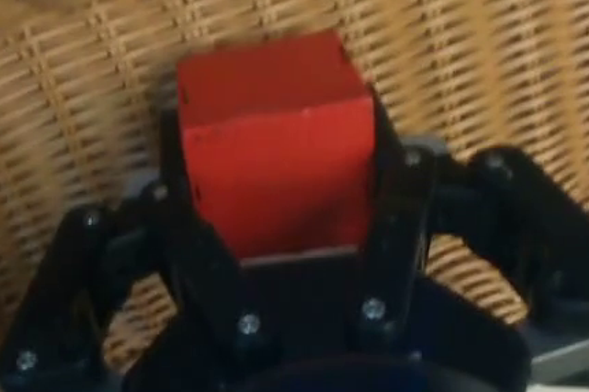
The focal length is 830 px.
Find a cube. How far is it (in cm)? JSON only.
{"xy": [276, 144], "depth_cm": 19.7}
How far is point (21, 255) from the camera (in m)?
0.29
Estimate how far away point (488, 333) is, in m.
0.14
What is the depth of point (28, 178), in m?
0.28
